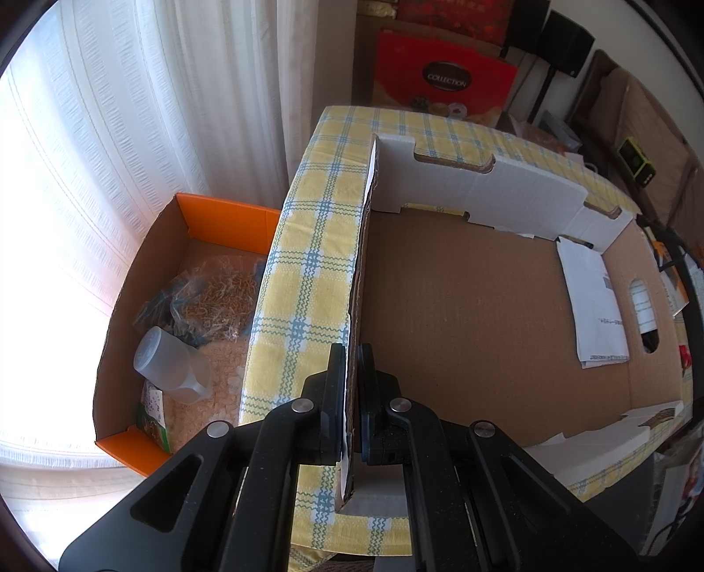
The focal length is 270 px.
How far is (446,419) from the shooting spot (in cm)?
12.6

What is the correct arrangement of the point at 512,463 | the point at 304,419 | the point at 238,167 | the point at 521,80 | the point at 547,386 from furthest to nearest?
the point at 521,80 → the point at 238,167 → the point at 547,386 → the point at 304,419 → the point at 512,463

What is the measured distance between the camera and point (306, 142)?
333mm

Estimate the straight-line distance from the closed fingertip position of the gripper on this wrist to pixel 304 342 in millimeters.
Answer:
32

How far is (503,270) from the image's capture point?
17.1 cm

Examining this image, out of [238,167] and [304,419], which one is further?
[238,167]

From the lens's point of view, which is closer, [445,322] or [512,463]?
[512,463]

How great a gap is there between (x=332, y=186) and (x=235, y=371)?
8.38 inches

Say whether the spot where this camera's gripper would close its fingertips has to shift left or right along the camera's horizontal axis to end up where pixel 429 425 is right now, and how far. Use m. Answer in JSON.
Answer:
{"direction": "right", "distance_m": 0.024}

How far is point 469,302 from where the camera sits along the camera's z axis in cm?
15.8

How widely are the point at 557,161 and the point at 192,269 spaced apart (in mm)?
521

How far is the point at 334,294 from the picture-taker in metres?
0.17

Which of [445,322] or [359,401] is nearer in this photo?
[359,401]

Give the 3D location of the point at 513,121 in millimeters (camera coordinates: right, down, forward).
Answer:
(456, -450, 552)

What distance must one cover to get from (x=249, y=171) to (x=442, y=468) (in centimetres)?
41.2

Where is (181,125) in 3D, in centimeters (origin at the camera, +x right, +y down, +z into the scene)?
(-20.1, -19.1, 23.9)

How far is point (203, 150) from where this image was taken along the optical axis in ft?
0.96

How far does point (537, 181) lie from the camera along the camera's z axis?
145 mm

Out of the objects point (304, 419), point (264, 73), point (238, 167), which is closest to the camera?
point (304, 419)

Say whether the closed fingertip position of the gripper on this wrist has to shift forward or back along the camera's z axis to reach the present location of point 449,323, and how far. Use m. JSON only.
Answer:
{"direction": "forward", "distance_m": 0.021}

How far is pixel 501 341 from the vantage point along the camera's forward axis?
0.15 metres

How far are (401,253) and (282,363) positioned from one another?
0.327 ft

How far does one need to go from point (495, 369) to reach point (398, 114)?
288mm

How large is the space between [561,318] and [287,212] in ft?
0.72

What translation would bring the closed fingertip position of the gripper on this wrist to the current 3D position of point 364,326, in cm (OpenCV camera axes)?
(0.9, -1.1, 1.9)

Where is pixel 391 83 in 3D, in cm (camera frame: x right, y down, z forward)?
(9.6, -45.1, 48.4)

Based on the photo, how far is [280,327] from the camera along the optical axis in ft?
0.50
